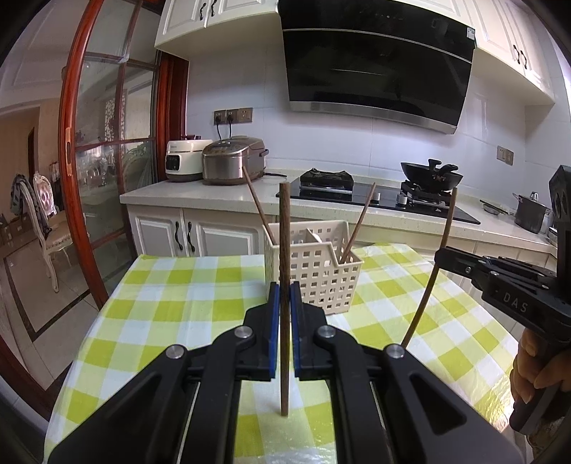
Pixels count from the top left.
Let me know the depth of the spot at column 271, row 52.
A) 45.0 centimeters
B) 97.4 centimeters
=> B)
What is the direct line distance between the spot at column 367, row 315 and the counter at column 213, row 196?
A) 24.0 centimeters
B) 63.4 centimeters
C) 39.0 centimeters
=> B)
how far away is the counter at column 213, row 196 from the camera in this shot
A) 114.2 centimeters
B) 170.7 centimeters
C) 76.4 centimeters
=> C)
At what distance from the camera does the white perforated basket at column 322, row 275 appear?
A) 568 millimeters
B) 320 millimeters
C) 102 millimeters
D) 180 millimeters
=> B)
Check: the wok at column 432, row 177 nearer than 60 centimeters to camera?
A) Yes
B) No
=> B)
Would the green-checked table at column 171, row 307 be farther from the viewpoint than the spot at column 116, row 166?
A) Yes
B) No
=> B)
